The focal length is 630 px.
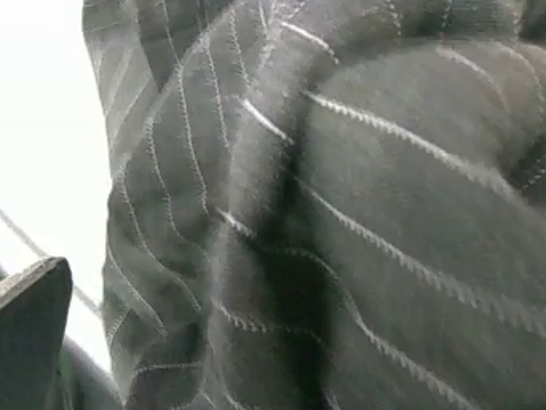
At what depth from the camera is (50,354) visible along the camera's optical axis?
0.14m

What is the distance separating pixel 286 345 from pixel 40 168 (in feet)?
0.87

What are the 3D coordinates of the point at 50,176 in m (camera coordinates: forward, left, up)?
(0.309, 0.112, 0.014)

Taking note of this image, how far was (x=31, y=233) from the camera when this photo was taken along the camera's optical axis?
0.32 meters

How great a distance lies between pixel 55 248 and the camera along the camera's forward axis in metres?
0.31

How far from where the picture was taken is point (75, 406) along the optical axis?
29.4 centimetres

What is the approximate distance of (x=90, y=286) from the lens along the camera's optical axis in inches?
11.76

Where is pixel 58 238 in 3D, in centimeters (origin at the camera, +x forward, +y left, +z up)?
(30.7, 10.7, -1.7)

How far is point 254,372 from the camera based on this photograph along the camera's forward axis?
0.08 m

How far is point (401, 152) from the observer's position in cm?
7.2

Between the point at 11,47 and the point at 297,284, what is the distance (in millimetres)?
294

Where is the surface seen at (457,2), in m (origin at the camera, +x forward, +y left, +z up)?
(0.091, -0.027, 0.030)

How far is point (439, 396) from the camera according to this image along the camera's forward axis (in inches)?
2.79

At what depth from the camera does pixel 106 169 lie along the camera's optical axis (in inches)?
11.55
